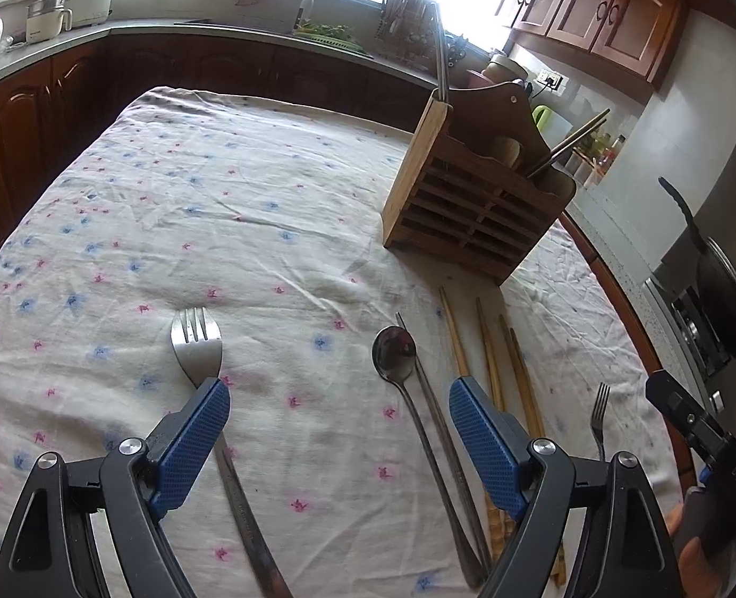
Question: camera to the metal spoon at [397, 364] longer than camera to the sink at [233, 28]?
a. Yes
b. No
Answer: b

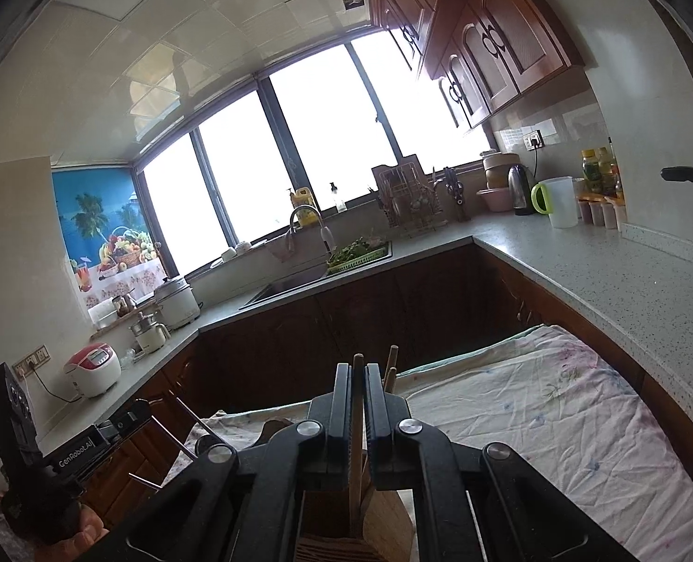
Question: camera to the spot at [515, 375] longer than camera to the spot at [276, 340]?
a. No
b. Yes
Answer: a

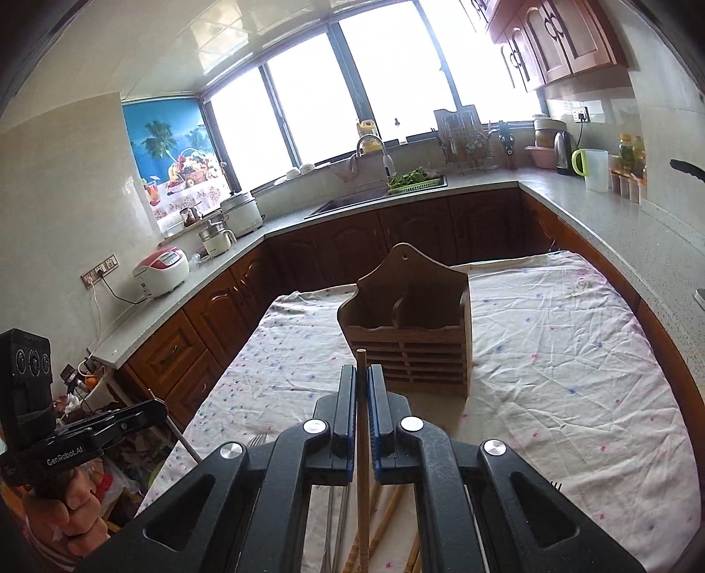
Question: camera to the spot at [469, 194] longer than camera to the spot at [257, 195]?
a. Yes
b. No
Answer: b

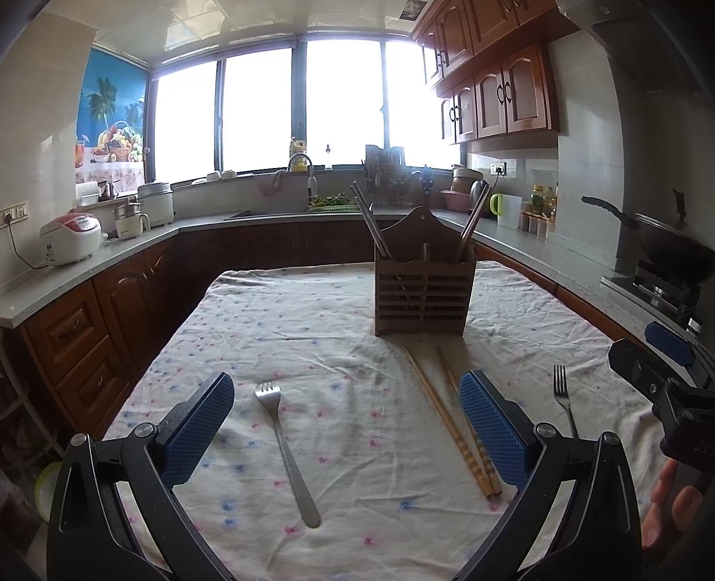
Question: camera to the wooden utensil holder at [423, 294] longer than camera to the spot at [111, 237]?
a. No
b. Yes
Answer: a

